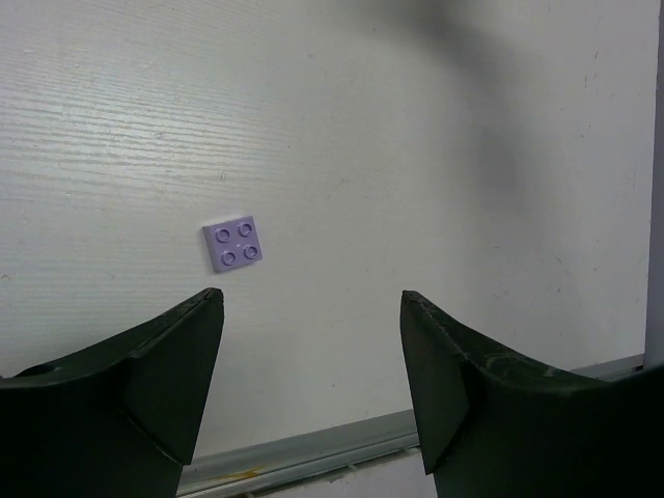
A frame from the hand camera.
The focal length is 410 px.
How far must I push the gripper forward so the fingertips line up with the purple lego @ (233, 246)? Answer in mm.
About 97 millimetres, forward only.

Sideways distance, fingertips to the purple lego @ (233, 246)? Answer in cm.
Roughly 5.7 centimetres left.

